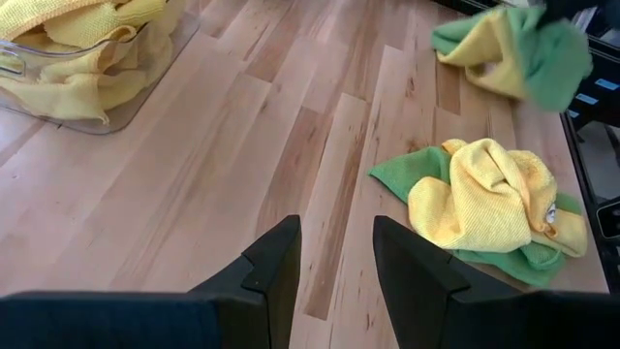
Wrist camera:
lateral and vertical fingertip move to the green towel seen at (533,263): right 21.1 centimeters; down 13.1 centimeters
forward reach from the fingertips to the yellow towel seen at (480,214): 17.1 centimeters
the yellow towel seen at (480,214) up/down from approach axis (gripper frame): down 7.9 centimeters
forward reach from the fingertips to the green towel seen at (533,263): 16.7 centimeters
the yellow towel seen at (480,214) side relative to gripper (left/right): right
